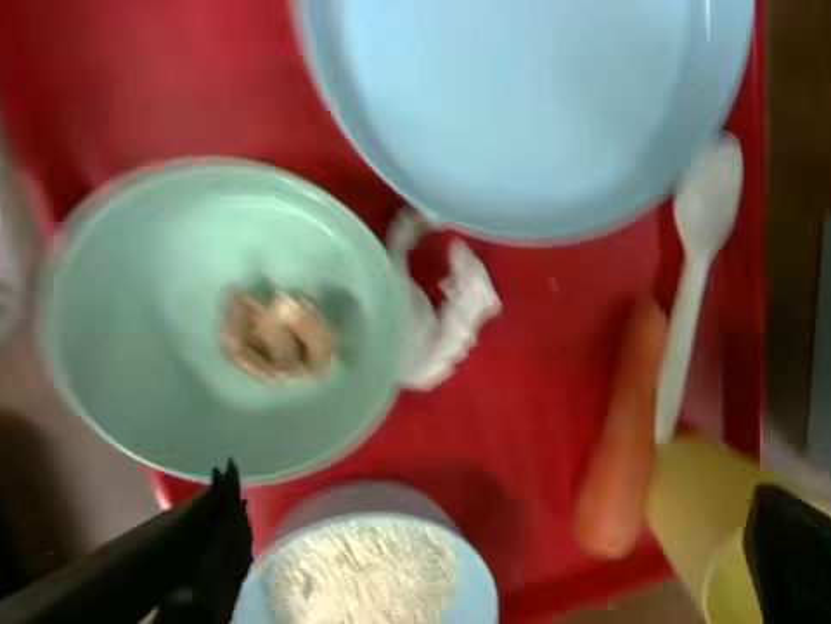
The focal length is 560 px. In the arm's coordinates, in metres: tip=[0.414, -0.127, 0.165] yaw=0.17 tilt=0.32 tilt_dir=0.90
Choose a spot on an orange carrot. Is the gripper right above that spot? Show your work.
Orange carrot: at (610, 512)
Going straight down, the gripper lands at: (409, 305)
Error right in the picture ≈ 0.094 m
Error up in the picture ≈ -0.106 m
Picture right, in the arm's axes = (cos(yaw), sin(yaw)) = (cos(0.17), sin(0.17)) = (0.986, 0.169)
Picture up, in the arm's axes = (-sin(yaw), cos(yaw)) = (-0.169, 0.986)
Move = error right × picture right + error up × picture up = 0.094 × (0.986, 0.169) + (-0.106) × (-0.169, 0.986) = (0.111, -0.089) m
New position = tip + move = (0.414, -0.127) + (0.111, -0.089) = (0.525, -0.216) m
Distance to move = √(0.111² + (-0.089)²) = 0.142 m
Lined up (within 0.02 m)? 0.142 ≥ 0.02, so no
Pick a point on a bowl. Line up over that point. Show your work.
Bowl: at (203, 227)
Going straight down, the gripper lands at: (409, 305)
Error right in the picture ≈ -0.076 m
Error up in the picture ≈ 0.035 m
Picture right, in the arm's axes = (cos(yaw), sin(yaw)) = (cos(0.17), sin(0.17)) = (0.986, 0.169)
Picture up, in the arm's axes = (-sin(yaw), cos(yaw)) = (-0.169, 0.986)
Move = error right × picture right + error up × picture up = -0.076 × (0.986, 0.169) + 0.035 × (-0.169, 0.986) = (-0.081, 0.022) m
New position = tip + move = (0.414, -0.127) + (-0.081, 0.022) = (0.333, -0.105) m
Distance to move = √((-0.081)² + 0.022²) = 0.084 m
Lined up already (within 0.02 m)? 0.084 ≥ 0.02, so no
